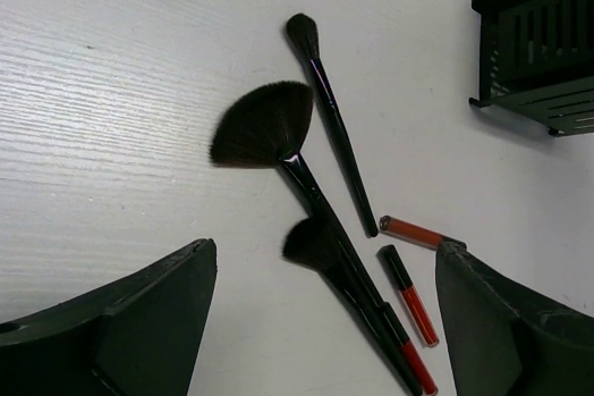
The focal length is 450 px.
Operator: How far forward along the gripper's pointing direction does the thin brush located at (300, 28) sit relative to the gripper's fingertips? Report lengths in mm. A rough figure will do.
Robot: 203
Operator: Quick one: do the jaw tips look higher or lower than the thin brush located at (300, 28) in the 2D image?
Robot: lower
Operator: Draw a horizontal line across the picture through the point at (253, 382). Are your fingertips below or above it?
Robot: above
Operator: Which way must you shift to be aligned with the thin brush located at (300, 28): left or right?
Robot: left
